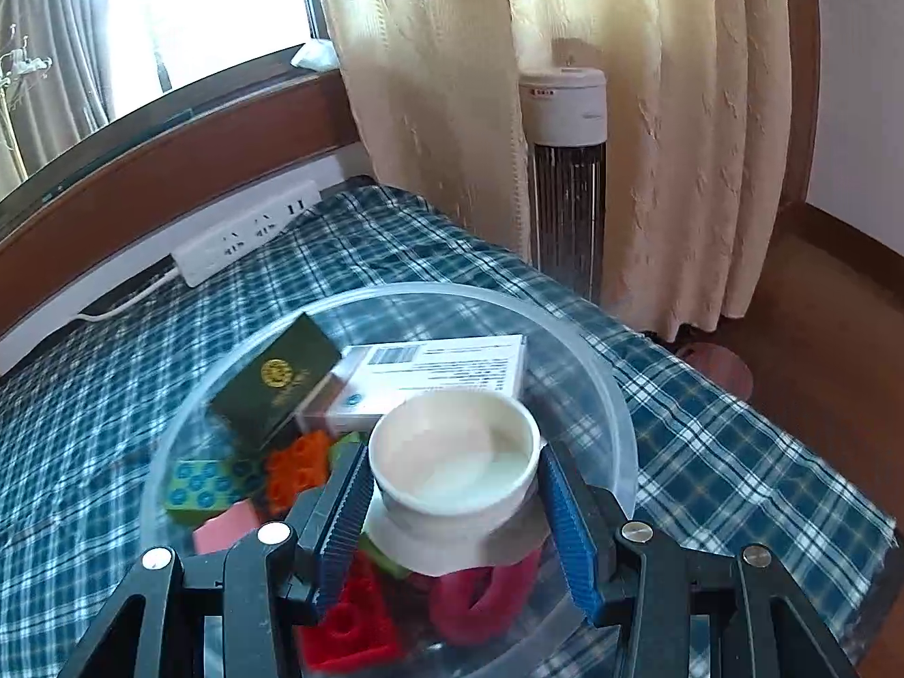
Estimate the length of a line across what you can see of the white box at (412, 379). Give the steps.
Actual size ≈ 10.0 cm
Edge pixels: (308, 398), (524, 359)
Size in pixels = √((524 − 308)² + (398 − 359)²) = 219 px
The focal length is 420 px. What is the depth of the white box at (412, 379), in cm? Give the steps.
Distance = focal length × actual size ÷ size in pixels = 420 × 10.0 ÷ 219 = 19.2 cm
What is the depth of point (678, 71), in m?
0.622
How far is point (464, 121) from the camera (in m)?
0.454
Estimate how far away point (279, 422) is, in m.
0.168
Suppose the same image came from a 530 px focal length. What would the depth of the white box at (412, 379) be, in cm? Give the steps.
Distance = focal length × actual size ÷ size in pixels = 530 × 10.0 ÷ 219 = 24.2 cm
